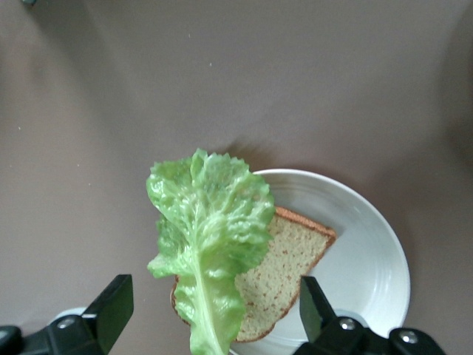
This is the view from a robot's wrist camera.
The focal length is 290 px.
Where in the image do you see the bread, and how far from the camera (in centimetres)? (x=275, y=275), 25.0 cm
